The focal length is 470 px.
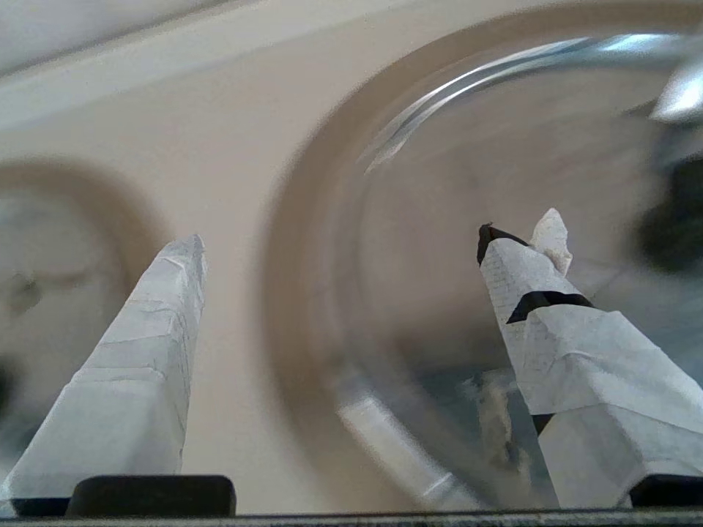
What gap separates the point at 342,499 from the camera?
169 mm

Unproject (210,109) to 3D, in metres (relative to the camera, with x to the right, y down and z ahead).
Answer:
(-0.090, -0.098, 0.293)

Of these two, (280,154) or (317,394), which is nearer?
(317,394)

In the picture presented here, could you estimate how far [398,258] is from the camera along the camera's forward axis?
0.226 metres

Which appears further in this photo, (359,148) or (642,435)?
(359,148)

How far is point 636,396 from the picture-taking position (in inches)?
2.97

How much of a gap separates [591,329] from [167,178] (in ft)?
0.818

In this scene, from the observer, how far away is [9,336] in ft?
0.757

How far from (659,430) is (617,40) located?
0.820ft

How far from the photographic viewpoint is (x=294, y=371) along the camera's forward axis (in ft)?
0.660

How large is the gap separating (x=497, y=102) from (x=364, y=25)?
10.4 cm

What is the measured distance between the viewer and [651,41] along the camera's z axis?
0.252 m

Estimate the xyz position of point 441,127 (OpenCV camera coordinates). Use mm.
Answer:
(47, -71, 254)

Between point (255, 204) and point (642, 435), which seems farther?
point (255, 204)

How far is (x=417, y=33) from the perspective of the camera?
11.35 inches

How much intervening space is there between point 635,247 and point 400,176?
4.25 inches

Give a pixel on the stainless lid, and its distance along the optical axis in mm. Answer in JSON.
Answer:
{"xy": [496, 168], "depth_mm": 240}

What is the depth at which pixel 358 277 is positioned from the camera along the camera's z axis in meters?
0.224
